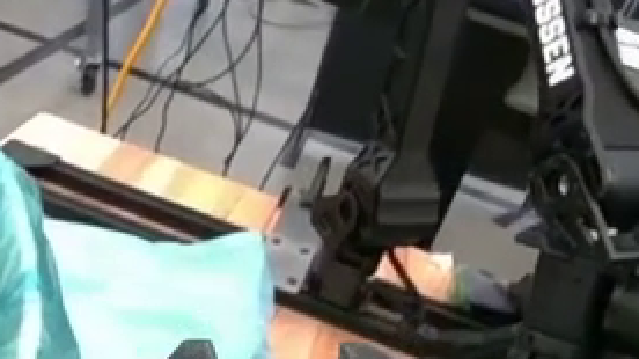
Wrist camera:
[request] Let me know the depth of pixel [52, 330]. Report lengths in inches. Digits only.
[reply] 8.8
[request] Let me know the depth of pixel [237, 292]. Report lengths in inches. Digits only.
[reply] 24.0
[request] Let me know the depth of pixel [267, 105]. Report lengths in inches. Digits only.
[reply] 117.7
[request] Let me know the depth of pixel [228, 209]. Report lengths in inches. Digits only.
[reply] 33.0
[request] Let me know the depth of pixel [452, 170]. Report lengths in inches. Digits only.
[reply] 38.2
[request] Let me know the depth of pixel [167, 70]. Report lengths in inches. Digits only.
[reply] 120.9
